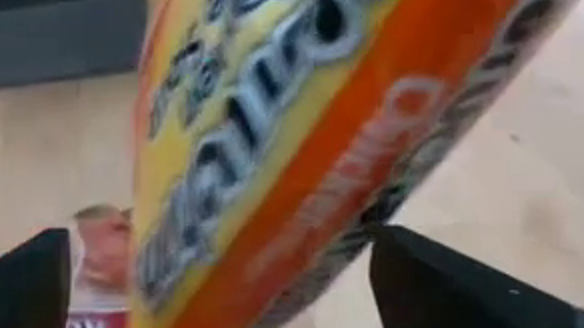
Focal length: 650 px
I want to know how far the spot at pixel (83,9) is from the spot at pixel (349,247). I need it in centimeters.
31.6
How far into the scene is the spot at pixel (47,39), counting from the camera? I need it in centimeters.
36.7
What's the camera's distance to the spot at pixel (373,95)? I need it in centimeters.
6.9
